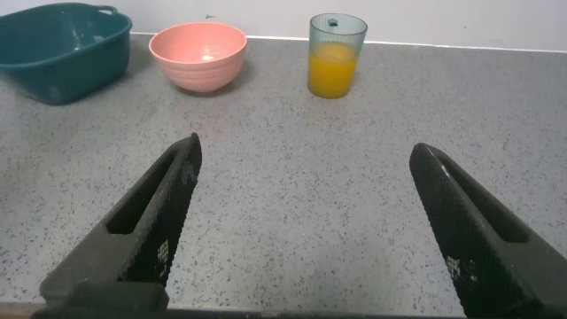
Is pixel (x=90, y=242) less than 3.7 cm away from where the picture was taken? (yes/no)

no

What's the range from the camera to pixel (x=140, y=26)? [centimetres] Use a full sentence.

The camera sees pixel (x=140, y=26) at a depth of 62.9 cm.

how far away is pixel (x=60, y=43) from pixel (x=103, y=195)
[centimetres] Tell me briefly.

Straight-line distance, pixel (x=103, y=195) to pixel (x=60, y=43): 39.2 cm.

